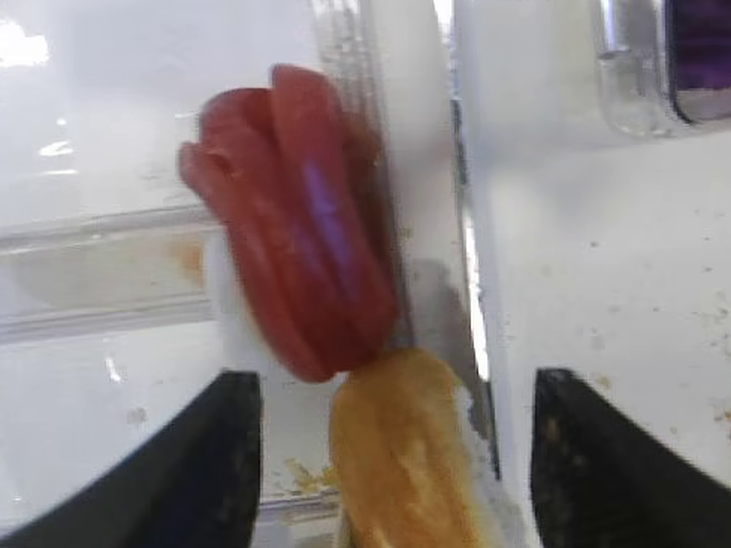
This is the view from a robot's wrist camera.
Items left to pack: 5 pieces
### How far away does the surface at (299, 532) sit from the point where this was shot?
10.0 inches

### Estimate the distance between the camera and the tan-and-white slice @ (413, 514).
7.6 inches

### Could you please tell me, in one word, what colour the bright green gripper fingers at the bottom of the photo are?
Black

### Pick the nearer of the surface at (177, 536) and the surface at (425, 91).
The surface at (177, 536)

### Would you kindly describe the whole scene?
A glossy red item with finger-like ends rests by the clear edge of a pale surface or container, touching a tan item with a white side. Small crumbs and stains are scattered around them. Two blurry gripper fingers reach in from the bottom of the view.

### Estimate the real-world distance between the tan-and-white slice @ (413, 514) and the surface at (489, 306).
2.8 inches

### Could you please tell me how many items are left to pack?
There are 5 pieces left to pack.

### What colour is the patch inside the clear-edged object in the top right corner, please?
Dark purple

